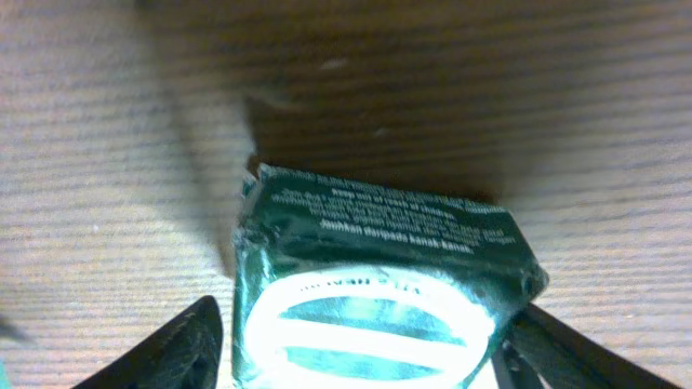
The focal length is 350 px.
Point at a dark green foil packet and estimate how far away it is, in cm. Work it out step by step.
Pixel: (377, 269)
Endpoints: (236, 276), (546, 283)
Size in pixels = √((546 − 236)² + (283 − 276)²) = 310 px
Actual size ≈ 6.1 cm
Distance = focal length × actual size / size in pixels = 350 × 6.1 / 310 = 6.9 cm
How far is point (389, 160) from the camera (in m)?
0.08
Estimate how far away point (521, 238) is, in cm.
7.5
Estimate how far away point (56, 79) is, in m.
0.07
